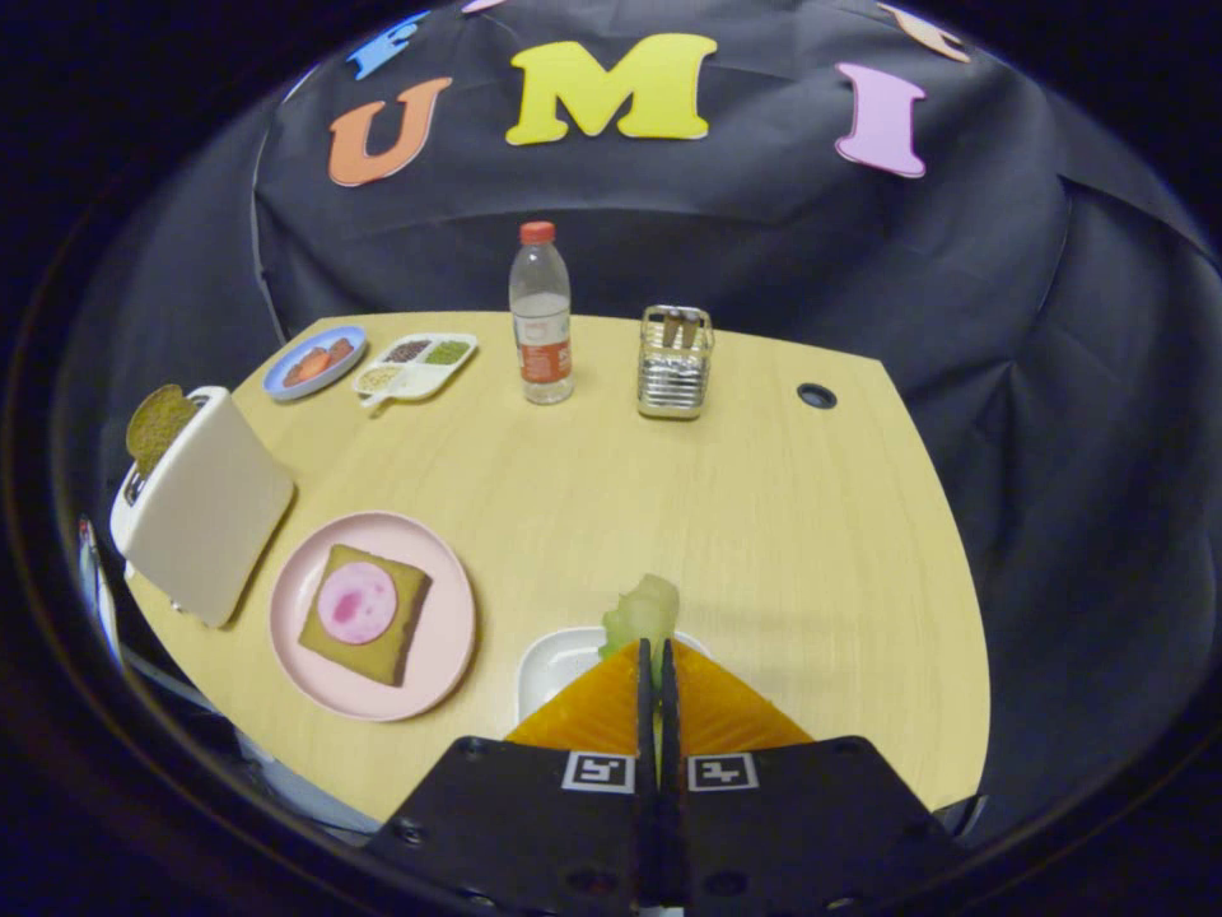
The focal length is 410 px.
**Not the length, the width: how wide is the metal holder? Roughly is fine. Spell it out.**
Seven centimetres.

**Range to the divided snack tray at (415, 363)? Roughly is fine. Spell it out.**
Forty-seven centimetres.

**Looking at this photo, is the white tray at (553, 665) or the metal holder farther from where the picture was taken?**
The metal holder.

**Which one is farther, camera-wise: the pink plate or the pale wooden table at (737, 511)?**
The pale wooden table.

